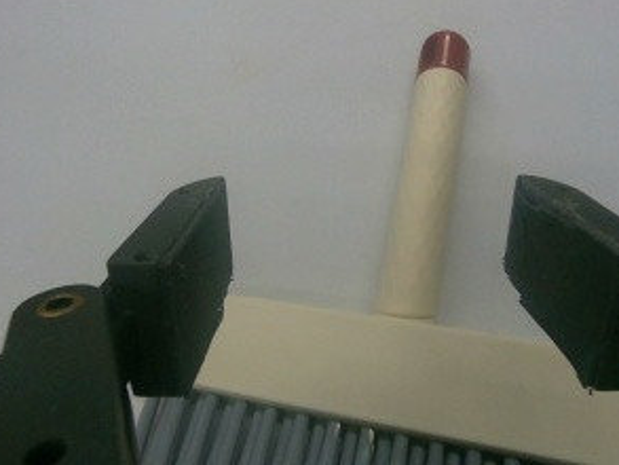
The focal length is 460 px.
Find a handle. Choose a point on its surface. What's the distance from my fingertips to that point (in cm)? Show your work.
Where the fingertips would meet: at (373, 238), depth ≈ 11.2 cm
Handle: at (429, 201), depth ≈ 18.6 cm
Ahead = object depth − fingertip depth = 18.6 − 11.2 = 7.4 cm
Right of the fingertips ≈ 2.9 cm
Down from the fingertips ≈ -1.0 cm
Total distance = √(ahead² + right² + down²) = √(7.4² + 2.9² + (-1.0)²) = 8.0 cm
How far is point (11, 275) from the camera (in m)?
0.196
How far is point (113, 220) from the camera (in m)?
0.206
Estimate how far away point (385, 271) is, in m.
0.173
